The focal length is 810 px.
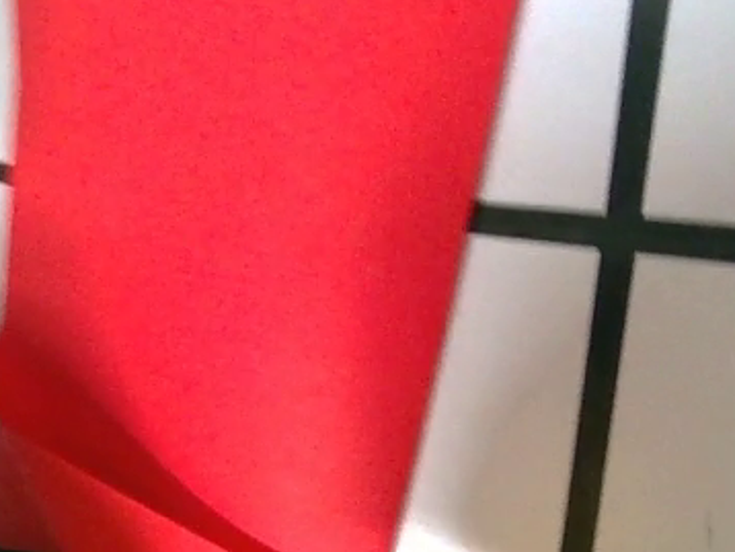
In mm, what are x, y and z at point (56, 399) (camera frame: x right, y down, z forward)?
(-58, 23, 147)

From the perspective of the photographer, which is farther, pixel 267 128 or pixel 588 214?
pixel 267 128

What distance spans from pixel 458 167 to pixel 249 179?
3.3cm

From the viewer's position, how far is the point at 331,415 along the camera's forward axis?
0.371 feet

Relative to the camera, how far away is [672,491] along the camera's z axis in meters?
0.090

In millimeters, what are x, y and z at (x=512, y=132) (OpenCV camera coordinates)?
(16, -16, 96)

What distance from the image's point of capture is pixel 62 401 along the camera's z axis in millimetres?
146

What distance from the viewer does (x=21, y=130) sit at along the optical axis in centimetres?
14.6

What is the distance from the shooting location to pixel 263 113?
0.378 feet

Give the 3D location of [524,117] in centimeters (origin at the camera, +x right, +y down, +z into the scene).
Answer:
(1.8, -1.8, 9.5)

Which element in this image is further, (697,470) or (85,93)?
(85,93)

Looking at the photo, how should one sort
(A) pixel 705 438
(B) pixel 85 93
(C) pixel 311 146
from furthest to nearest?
1. (B) pixel 85 93
2. (C) pixel 311 146
3. (A) pixel 705 438

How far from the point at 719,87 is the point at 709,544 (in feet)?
0.156

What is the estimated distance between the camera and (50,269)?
144mm

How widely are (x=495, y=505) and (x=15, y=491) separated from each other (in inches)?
4.19

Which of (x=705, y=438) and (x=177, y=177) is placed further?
(x=177, y=177)

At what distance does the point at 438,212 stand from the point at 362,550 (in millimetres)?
48

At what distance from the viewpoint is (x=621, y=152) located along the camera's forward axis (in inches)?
3.54

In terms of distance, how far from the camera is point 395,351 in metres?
0.107

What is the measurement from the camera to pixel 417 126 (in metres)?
0.103

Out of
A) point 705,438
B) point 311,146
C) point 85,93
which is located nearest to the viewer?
point 705,438

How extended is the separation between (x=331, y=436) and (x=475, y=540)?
2.4 centimetres

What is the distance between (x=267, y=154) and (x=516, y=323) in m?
0.043
